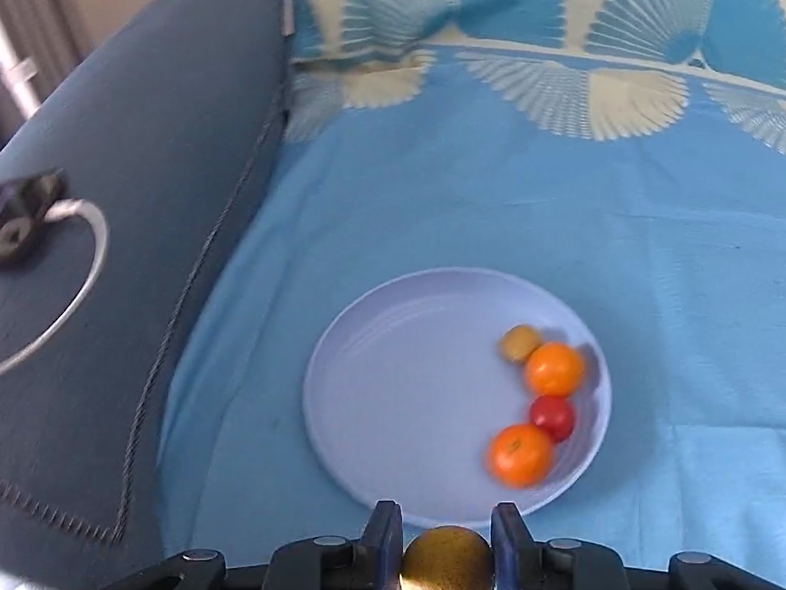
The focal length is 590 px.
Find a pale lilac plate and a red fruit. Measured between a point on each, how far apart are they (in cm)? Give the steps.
Pale lilac plate: at (379, 389), depth: about 38.7 cm
Red fruit: at (552, 417), depth: about 35.5 cm
Gap across the image: about 10.9 cm
Depth gap = 38.7 - 35.5 = 3.2 cm
Straight-line distance = sqrt(gap across the image^2 + depth gap^2) = sqrt(10.9^2 + 3.2^2) = 11.4 cm
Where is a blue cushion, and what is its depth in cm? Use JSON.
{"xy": [67, 285], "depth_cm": 28.1}
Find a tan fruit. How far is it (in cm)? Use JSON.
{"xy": [519, 341], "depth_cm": 39.0}
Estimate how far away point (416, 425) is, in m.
0.38
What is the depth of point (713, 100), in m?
0.58
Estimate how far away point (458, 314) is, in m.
0.42
